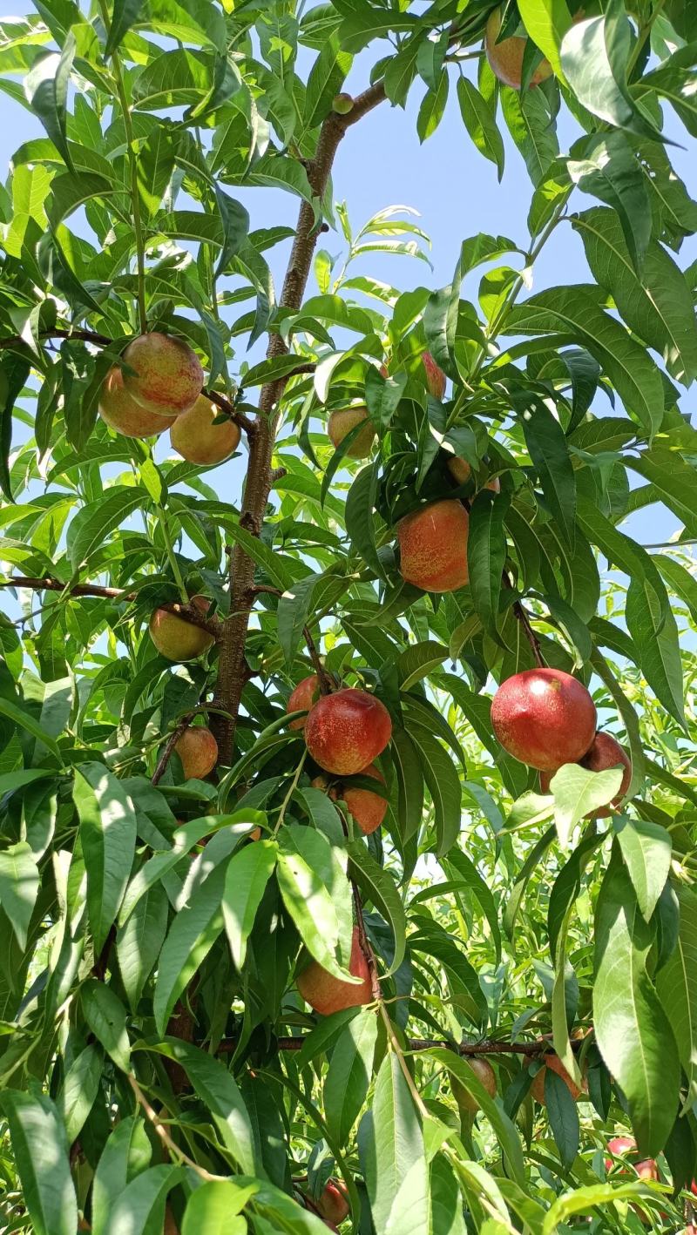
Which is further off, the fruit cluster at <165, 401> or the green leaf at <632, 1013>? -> The fruit cluster.
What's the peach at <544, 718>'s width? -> 6.6 cm.
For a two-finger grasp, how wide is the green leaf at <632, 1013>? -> 3.6 cm.
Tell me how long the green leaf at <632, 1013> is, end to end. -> 15.8 cm.
